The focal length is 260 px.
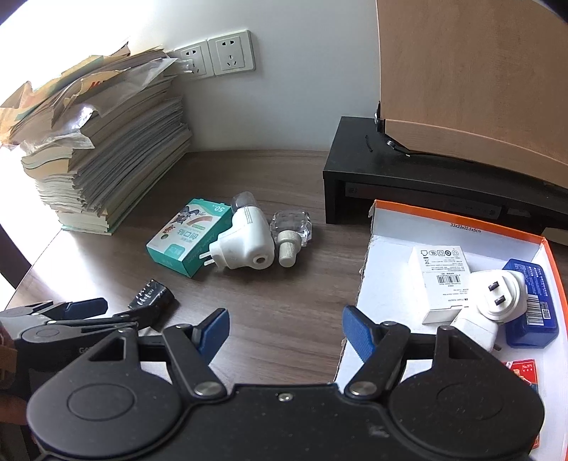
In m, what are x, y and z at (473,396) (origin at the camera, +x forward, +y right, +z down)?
(0.044, 0.046, 0.036)

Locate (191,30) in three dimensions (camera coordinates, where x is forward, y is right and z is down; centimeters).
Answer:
(36.1, -18.3, -42.7)

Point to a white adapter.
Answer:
(497,298)

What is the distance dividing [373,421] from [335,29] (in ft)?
1.57

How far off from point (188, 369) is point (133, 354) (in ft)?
0.07

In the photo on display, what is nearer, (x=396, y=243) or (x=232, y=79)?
(x=396, y=243)

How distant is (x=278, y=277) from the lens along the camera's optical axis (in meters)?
0.28

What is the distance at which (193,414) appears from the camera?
0.05 metres

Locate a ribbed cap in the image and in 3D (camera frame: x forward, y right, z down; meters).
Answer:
(291,234), at (0.287, 0.007, -0.016)

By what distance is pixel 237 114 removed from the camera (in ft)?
1.58

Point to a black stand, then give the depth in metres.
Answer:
(426, 177), 0.253 metres

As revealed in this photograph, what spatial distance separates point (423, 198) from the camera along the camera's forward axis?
0.870 feet

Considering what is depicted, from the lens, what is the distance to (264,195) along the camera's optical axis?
0.40m

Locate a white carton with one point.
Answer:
(444,280)

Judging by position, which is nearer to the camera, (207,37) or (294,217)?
(294,217)

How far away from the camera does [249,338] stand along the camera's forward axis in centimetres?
23.8

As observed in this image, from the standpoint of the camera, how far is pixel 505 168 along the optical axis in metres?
0.24

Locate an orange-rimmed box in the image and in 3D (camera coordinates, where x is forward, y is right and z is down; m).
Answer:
[376, 220], at (0.289, 0.105, -0.033)

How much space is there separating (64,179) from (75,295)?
18.2 centimetres

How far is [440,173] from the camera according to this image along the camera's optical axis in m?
0.26

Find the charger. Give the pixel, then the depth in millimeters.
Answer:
[153, 298], 255 millimeters

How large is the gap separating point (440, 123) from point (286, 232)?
236 mm
